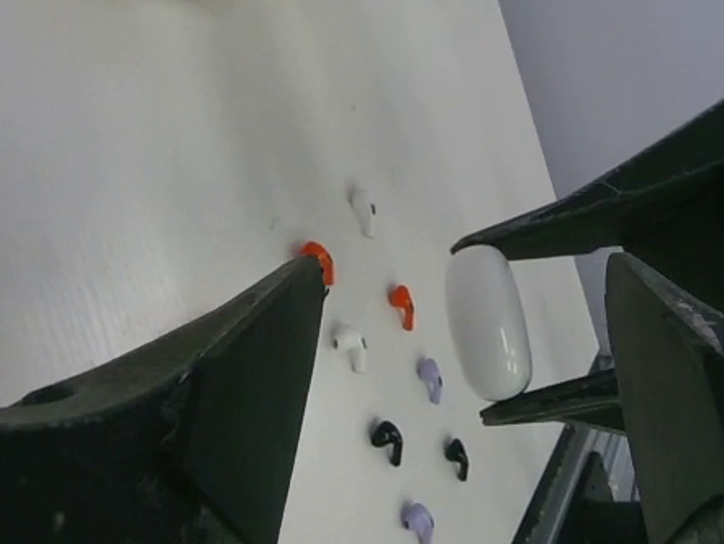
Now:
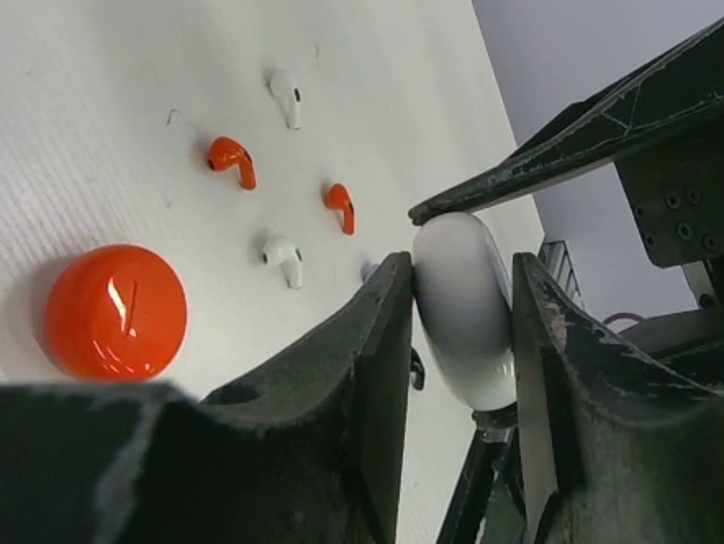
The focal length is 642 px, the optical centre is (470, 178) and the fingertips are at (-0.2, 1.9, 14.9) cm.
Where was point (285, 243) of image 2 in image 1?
[353, 332]
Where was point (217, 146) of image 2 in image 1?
[306, 249]
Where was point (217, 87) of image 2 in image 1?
[310, 201]
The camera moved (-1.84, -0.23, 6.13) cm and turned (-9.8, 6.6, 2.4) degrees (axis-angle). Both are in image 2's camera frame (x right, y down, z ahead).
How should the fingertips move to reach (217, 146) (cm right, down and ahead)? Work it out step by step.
Match in image 1: (306, 249)
Lens distortion: small
Without the rotation = (306, 249) rotated by (9.8, -6.6, -2.4) degrees = (226, 148)
Disparity in x = 226 − 217 = 9 px, too small to triangulate
Depth by eye ≈ 28.7 cm
Right of the camera = (x − centre x) × depth ÷ focal length = (217 − 470) × 28.7 ÷ 642 = -11.3 cm
Down from the camera = (y − centre y) × depth ÷ focal length = (146 − 178) × 28.7 ÷ 642 = -1.4 cm
Offset = (right, down, depth) − fingertips = (-11.3, -1.4, 28.7) − (-0.2, 1.9, 14.9) = (-11.1, -3.3, 13.8) cm
Between the fingers? no
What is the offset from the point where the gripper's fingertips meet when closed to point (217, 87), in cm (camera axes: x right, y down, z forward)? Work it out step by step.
Match in image 1: (310, 201)
Lens distortion: small
Without the rotation = (310, 201) rotated by (9.8, -6.6, -2.4) degrees = (226, 98)
Disparity in y = 98 − 87 = 11 px
Pixels from centre = 98 − 178 = -80 px
Depth = (focal length × move down − pixels from centre × move ahead) ÷ disparity = (642 × (-0.23) − (-80) × 6.13) ÷ 11 = (-147.66 − (-490.4)) ÷ 11 = 342.74 ÷ 11 = 31.2 cm
Right of the camera = (x − centre x) × depth ÷ focal length = (217 − 470) × 31.2 ÷ 642 = -12.3 cm
Down from the camera = (y − centre y) × depth ÷ focal length = (87 − 178) × 31.2 ÷ 642 = -4.4 cm
Offset = (right, down, depth) − fingertips = (-12.3, -4.4, 31.2) − (-0.2, 1.9, 14.9) = (-12.1, -6.3, 16.3) cm
Between the fingers? no
